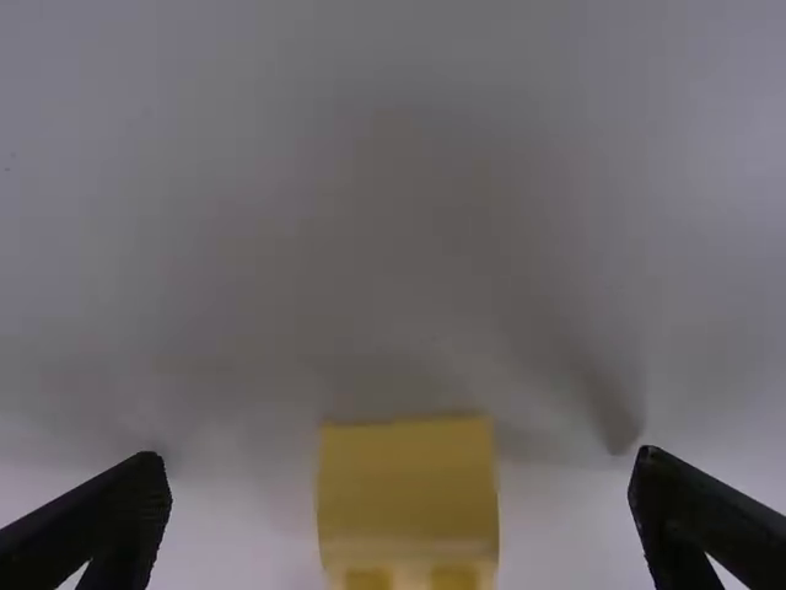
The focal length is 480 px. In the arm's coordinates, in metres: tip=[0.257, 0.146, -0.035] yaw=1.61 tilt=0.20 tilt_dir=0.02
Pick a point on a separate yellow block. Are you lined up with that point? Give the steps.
Separate yellow block: at (408, 493)
Spot straight below the gripper: (397, 477)
Error right in the image ≈ 0.002 m
Error up in the image ≈ 0.003 m
Image right, in the arm's axes = (cos(yaw), sin(yaw)) = (cos(1.61), sin(1.61)) = (-0.039, 0.999)
Image up, in the arm's axes = (-sin(yaw), cos(yaw)) = (-0.999, -0.039)
Move = error right × image right + error up × image up = 0.002 × (-0.039, 0.999) + 0.003 × (-0.999, -0.039) = (-0.003, 0.002) m
New position = tip + move = (0.257, 0.146) + (-0.003, 0.002) = (0.254, 0.148) m
Distance to move = √((-0.003)² + 0.002²) = 0.004 m
Lined up (within 0.02 m)? 0.004 < 0.02, so yes
